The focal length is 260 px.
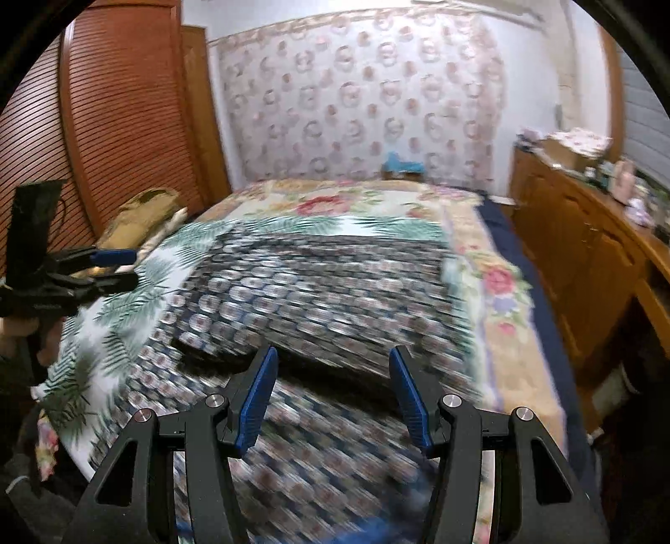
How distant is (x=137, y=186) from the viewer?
818mm

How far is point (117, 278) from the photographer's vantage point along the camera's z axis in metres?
0.15

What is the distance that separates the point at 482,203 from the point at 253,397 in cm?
134.1

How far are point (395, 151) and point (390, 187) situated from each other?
75.2 centimetres

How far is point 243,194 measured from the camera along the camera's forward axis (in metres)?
1.29

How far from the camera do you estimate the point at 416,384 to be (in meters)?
0.09

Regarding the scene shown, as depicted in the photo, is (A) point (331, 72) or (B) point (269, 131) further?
(B) point (269, 131)

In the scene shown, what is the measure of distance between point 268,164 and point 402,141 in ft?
3.73

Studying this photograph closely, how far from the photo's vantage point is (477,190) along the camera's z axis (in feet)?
5.65

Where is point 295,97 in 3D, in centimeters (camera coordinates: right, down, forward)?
(-28.8, -148.3, 164.5)

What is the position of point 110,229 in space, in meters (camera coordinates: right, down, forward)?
(-0.425, -0.110, 0.360)

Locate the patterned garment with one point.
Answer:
(318,293)

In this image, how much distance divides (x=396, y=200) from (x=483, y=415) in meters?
1.16

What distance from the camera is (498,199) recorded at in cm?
165.3

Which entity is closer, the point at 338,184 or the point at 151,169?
the point at 151,169

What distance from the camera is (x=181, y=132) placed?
988 mm

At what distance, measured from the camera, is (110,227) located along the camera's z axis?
1.196 feet

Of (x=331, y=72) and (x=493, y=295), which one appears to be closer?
(x=493, y=295)
